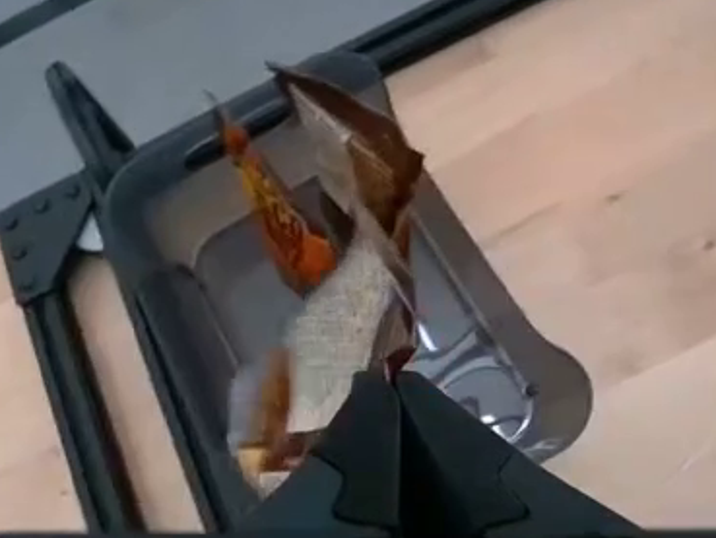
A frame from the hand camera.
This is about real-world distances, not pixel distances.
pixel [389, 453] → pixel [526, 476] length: 16 millimetres
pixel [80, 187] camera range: 345 millimetres
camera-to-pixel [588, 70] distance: 353 millimetres
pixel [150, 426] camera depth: 322 millimetres
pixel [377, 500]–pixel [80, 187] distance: 330 millimetres
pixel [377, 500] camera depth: 63 millimetres
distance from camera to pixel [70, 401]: 315 millimetres
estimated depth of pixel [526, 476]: 68 millimetres
